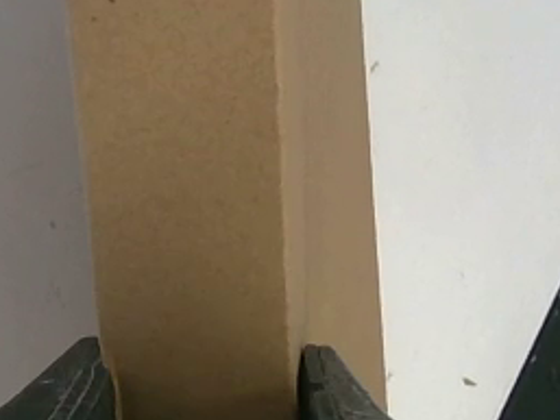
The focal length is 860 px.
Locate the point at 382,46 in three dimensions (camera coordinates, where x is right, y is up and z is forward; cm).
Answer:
(3.2, 5.2, 27.7)

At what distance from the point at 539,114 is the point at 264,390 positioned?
0.245m

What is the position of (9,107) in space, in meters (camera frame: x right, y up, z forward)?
(-0.063, 0.024, 0.197)

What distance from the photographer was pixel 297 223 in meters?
0.126

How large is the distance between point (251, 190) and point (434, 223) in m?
0.194

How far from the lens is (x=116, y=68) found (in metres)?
0.115

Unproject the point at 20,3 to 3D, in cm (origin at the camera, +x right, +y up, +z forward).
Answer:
(-6.0, 4.8, 19.7)

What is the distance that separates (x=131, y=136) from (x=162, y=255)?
0.057ft

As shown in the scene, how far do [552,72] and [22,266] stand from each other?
0.749ft

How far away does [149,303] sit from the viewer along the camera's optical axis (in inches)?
4.84

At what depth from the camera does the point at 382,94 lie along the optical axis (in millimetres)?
279

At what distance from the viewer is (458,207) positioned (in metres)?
0.312

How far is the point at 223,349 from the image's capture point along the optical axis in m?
0.124

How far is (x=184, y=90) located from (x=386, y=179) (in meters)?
0.176

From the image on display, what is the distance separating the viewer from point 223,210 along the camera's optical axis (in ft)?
0.392

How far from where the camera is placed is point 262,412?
127 mm

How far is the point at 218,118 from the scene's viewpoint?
11.6 centimetres
